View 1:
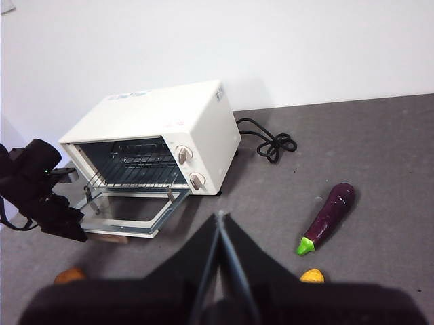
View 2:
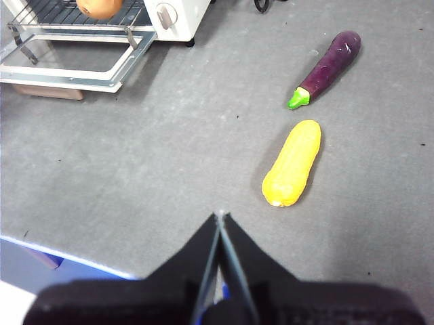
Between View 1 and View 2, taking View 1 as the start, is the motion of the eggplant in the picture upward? yes
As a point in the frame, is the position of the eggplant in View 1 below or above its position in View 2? below
